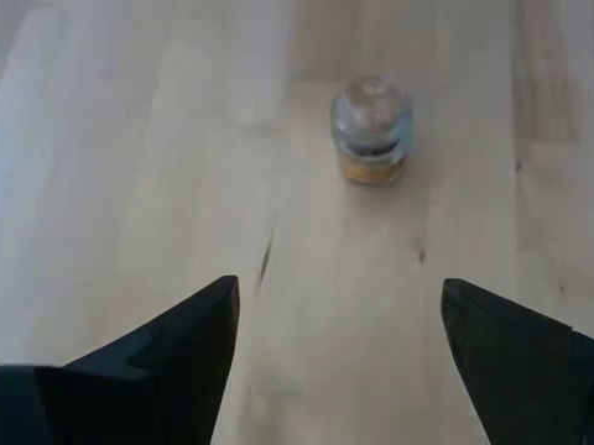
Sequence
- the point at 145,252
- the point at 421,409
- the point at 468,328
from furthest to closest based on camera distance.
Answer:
the point at 145,252
the point at 421,409
the point at 468,328

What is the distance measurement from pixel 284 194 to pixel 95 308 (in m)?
0.136

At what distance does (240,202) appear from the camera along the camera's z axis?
0.248 meters

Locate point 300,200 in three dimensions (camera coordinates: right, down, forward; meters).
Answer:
(0.002, -0.013, 0.241)

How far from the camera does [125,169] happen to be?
0.883ft

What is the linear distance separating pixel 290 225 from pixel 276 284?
3.6 cm

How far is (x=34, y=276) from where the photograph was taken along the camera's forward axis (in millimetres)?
260

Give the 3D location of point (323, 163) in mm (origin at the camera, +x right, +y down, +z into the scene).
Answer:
(16, -36, 244)

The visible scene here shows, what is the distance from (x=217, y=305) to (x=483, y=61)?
23.6 centimetres

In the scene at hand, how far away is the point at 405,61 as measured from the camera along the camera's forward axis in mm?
253

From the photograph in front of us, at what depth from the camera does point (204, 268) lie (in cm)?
24.0

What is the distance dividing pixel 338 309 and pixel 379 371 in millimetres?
38

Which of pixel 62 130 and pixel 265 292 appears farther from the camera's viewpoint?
pixel 62 130

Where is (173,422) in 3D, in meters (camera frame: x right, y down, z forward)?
(-0.020, 0.033, 0.065)

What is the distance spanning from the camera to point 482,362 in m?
0.086

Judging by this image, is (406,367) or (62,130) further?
(62,130)

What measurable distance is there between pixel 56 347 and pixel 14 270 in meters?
0.064

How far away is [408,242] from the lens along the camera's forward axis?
223 millimetres

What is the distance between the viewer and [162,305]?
0.782 feet

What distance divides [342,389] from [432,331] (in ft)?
0.184

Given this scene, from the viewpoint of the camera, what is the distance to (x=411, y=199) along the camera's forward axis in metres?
0.229

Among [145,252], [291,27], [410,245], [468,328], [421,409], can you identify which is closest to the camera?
[468,328]

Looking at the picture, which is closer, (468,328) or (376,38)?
(468,328)
